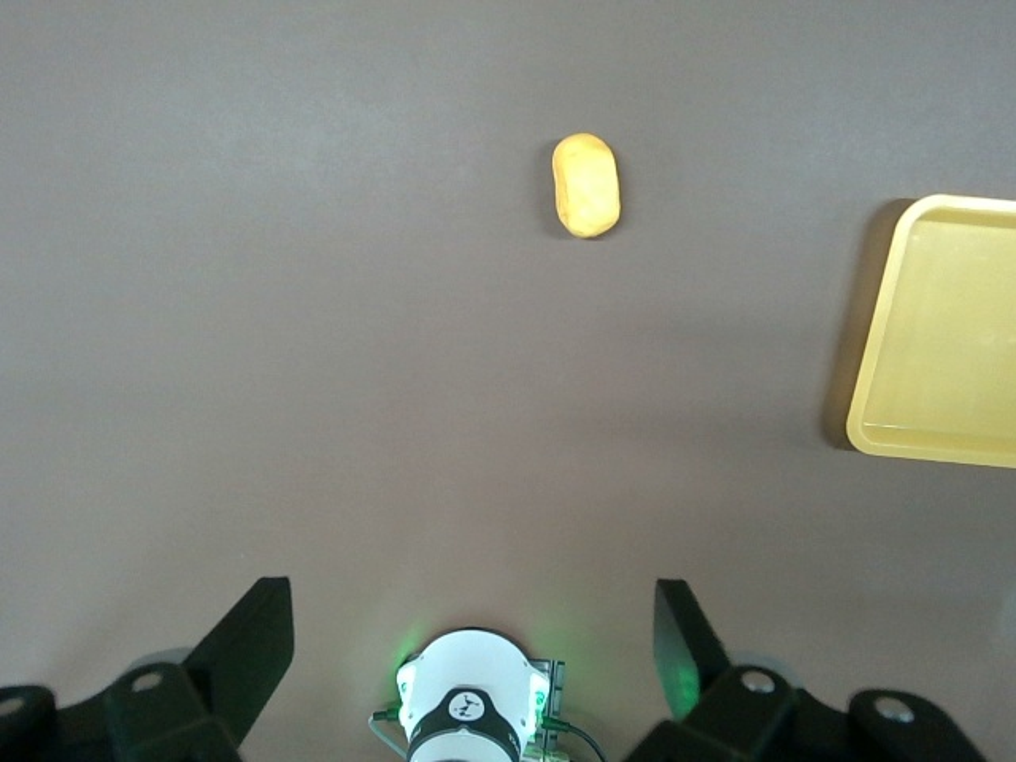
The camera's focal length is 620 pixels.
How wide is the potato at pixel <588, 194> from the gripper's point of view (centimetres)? about 5.6 centimetres
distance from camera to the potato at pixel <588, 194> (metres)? about 0.550 metres
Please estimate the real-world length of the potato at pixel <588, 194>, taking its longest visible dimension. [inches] about 3.6 inches
